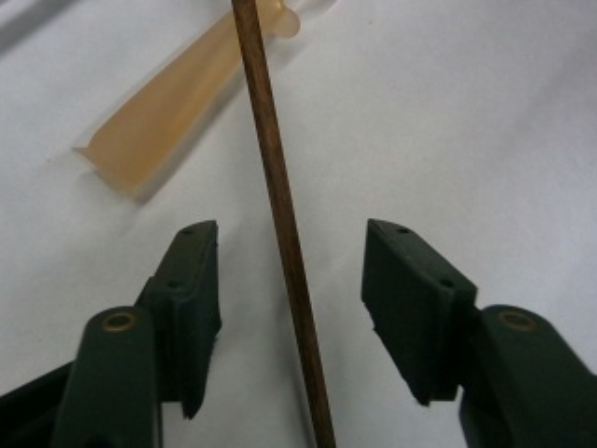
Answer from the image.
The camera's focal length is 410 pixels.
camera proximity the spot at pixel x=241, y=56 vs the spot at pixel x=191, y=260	The spot at pixel x=191, y=260
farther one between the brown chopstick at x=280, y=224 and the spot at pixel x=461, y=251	The spot at pixel x=461, y=251
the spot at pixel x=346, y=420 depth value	12.4 cm
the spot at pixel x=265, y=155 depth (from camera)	12.5 cm
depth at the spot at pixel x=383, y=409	12.8 cm
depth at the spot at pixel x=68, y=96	11.6 cm
